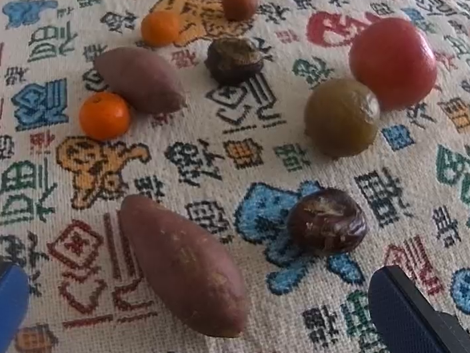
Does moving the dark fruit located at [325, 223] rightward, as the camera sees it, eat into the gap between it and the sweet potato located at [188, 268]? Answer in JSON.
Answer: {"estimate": "no"}
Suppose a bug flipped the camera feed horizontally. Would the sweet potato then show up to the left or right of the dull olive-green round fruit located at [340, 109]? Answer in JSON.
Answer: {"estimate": "right"}
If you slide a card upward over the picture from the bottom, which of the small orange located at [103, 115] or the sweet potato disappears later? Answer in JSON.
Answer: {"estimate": "the small orange"}
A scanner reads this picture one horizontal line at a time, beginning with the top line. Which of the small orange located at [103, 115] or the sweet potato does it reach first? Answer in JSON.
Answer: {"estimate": "the small orange"}
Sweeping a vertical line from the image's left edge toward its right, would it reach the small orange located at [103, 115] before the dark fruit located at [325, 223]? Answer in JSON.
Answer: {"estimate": "yes"}
